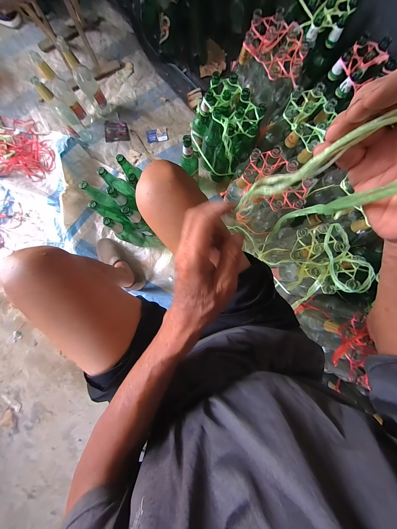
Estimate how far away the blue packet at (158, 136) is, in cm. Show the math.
Opposite edges: (146, 138), (167, 133)
Actual size ~ 10.0 cm
Size in the image = sqrt((167 - 146)**2 + (138 - 133)**2) = 22 px
Focal length ~ 190 px
Distance from the camera = focal length * actual size / size in the image = 190 * 10.0 / 22 = 86.4 cm
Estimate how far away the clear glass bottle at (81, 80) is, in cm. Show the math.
Opposite edges: (58, 36), (106, 114)
Actual size ~ 37.3 cm
Size in the image = sqrt((106 - 58)**2 + (114 - 36)**2) = 92 px
Distance from the camera = focal length * actual size / size in the image = 190 * 37.3 / 92 = 77.0 cm
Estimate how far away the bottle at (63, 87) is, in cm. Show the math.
Opposite edges: (29, 55), (90, 119)
Actual size ~ 36.0 cm
Size in the image = sqrt((90 - 29)**2 + (119 - 55)**2) = 88 px
Distance from the camera = focal length * actual size / size in the image = 190 * 36.0 / 88 = 77.7 cm
